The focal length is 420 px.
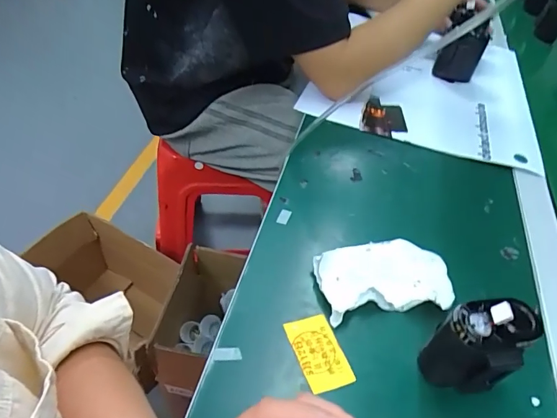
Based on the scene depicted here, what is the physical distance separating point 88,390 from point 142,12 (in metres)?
0.650

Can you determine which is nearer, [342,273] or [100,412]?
[100,412]

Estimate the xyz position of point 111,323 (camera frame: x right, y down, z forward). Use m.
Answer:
(-0.136, 0.093, 0.341)

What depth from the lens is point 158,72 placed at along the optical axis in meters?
0.774

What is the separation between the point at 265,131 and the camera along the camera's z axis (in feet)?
2.479

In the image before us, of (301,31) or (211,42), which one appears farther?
(211,42)

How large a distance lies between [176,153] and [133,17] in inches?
10.82

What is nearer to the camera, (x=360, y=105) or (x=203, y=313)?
(x=360, y=105)

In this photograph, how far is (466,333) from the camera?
30.7cm

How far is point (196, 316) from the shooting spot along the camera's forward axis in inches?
37.50

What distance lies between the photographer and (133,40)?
777 mm

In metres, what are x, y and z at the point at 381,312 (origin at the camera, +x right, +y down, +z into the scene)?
(0.099, 0.100, 0.403)

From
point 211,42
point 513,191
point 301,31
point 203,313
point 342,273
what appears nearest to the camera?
point 342,273

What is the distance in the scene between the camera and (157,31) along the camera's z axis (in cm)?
74.4

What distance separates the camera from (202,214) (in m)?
1.482

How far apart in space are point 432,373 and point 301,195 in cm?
23.7

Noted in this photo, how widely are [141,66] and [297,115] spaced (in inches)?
12.51

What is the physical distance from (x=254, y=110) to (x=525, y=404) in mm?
581

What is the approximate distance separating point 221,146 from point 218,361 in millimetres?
521

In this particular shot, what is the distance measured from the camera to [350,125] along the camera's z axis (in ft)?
1.987

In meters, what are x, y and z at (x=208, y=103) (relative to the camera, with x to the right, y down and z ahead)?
(-0.131, -0.198, 0.786)

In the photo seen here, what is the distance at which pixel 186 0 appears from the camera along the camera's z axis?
0.683m

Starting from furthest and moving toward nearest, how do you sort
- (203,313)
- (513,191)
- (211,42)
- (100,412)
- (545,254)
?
1. (203,313)
2. (211,42)
3. (513,191)
4. (545,254)
5. (100,412)
